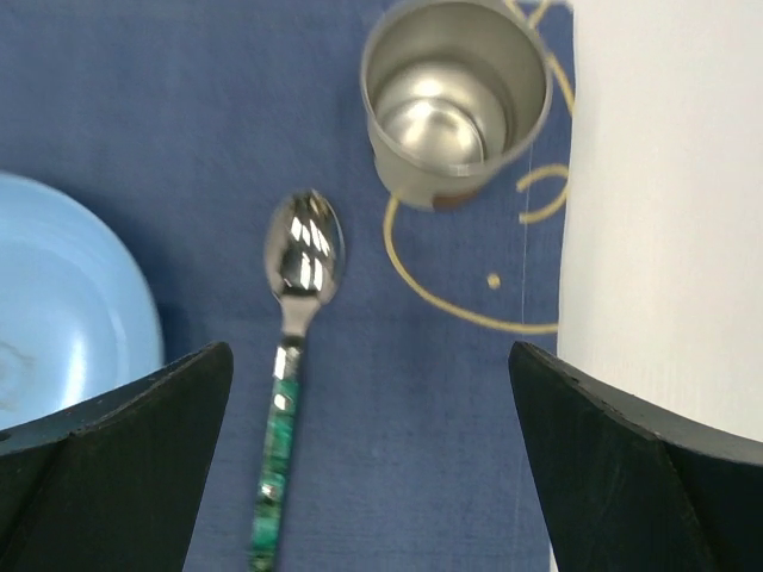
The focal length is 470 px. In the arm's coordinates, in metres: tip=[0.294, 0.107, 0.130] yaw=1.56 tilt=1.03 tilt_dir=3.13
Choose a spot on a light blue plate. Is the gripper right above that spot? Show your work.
Light blue plate: pixel (80, 330)
Spot straight below the gripper: (370, 358)
Gap right in the picture ≈ -0.155 m
Gap up in the picture ≈ 0.012 m
Picture right, in the arm's axes = (cos(yaw), sin(yaw)) = (cos(1.56), sin(1.56)) = (0.011, 1.000)
Picture up, in the arm's axes = (-sin(yaw), cos(yaw)) = (-1.000, 0.011)
Move = gap right × picture right + gap up × picture up = -0.155 × (0.011, 1.000) + 0.012 × (-1.000, 0.011) = (-0.014, -0.155) m
Target = tip + move = (0.294, 0.107) + (-0.014, -0.155) = (0.280, -0.048) m
Distance to move = √((-0.014)² + (-0.155)²) = 0.156 m
Lined up (within 0.02 m)? 0.156 ≥ 0.02, so no
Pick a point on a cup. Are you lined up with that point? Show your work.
Cup: pixel (457, 80)
Spot straight below the gripper: (370, 358)
Gap right in the picture ≈ 0.042 m
Gap up in the picture ≈ 0.141 m
Picture right, in the arm's axes = (cos(yaw), sin(yaw)) = (cos(1.56), sin(1.56)) = (0.011, 1.000)
Picture up, in the arm's axes = (-sin(yaw), cos(yaw)) = (-1.000, 0.011)
Move = gap right × picture right + gap up × picture up = 0.042 × (0.011, 1.000) + 0.141 × (-1.000, 0.011) = (-0.141, 0.044) m
Target = tip + move = (0.294, 0.107) + (-0.141, 0.044) = (0.153, 0.151) m
Distance to move = √((-0.141)² + 0.044²) = 0.148 m
Lined up (within 0.02 m)? 0.148 ≥ 0.02, so no
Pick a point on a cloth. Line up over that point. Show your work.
Cloth: pixel (179, 116)
Spot straight below the gripper: (370, 358)
Gap right in the picture ≈ -0.110 m
Gap up in the picture ≈ 0.135 m
Picture right, in the arm's axes = (cos(yaw), sin(yaw)) = (cos(1.56), sin(1.56)) = (0.011, 1.000)
Picture up, in the arm's axes = (-sin(yaw), cos(yaw)) = (-1.000, 0.011)
Move = gap right × picture right + gap up × picture up = -0.110 × (0.011, 1.000) + 0.135 × (-1.000, 0.011) = (-0.136, -0.109) m
Target = tip + move = (0.294, 0.107) + (-0.136, -0.109) = (0.158, -0.002) m
Distance to move = √((-0.136)² + (-0.109)²) = 0.174 m
Lined up before moving (within 0.02 m)? 0.174 ≥ 0.02, so no
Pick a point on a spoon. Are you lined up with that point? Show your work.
Spoon: pixel (303, 243)
Spot straight below the gripper: (370, 358)
Gap right in the picture ≈ -0.036 m
Gap up in the picture ≈ 0.058 m
Picture right, in the arm's axes = (cos(yaw), sin(yaw)) = (cos(1.56), sin(1.56)) = (0.011, 1.000)
Picture up, in the arm's axes = (-sin(yaw), cos(yaw)) = (-1.000, 0.011)
Move = gap right × picture right + gap up × picture up = -0.036 × (0.011, 1.000) + 0.058 × (-1.000, 0.011) = (-0.058, -0.035) m
Target = tip + move = (0.294, 0.107) + (-0.058, -0.035) = (0.236, 0.072) m
Distance to move = √((-0.058)² + (-0.035)²) = 0.068 m
Lined up (within 0.02 m)? 0.068 ≥ 0.02, so no
